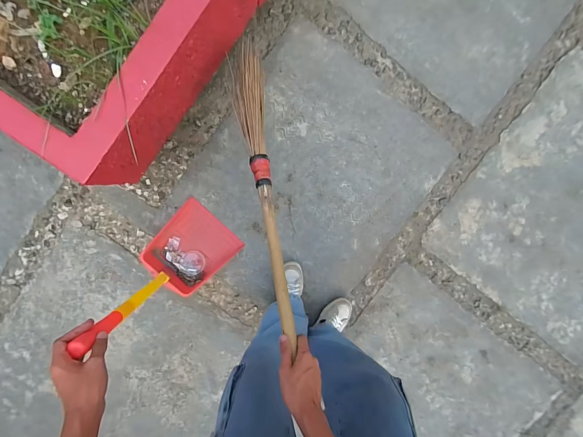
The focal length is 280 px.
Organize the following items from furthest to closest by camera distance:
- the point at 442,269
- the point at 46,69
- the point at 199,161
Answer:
the point at 442,269
the point at 199,161
the point at 46,69

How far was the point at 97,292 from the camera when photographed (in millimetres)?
1095

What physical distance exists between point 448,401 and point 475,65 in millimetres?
1416

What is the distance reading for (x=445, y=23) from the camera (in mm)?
1060

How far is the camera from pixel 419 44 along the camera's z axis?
1069 millimetres

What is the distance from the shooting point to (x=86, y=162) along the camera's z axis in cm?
65.2

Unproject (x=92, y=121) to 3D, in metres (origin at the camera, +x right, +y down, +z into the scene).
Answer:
(-0.452, -0.219, 0.640)

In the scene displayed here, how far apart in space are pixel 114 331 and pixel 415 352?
1.259m

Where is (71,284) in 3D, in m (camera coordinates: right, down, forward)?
(-0.849, 0.256, 1.089)

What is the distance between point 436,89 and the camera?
1090mm

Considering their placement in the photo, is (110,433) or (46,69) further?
(110,433)

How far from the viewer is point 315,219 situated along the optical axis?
112.9 cm

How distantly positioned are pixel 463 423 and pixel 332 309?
2.914 feet

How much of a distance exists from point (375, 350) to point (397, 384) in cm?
55.5

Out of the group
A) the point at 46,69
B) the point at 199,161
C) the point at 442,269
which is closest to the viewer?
the point at 46,69

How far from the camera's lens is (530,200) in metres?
1.188

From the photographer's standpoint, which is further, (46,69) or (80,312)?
(80,312)

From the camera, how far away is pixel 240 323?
3.836 feet

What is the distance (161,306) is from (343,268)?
2.436 ft

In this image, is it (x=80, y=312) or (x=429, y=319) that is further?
(x=429, y=319)

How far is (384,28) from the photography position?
1.054 meters

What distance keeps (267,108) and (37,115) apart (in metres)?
0.674

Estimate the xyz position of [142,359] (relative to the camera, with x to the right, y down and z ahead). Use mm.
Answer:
(-610, 575, 1153)
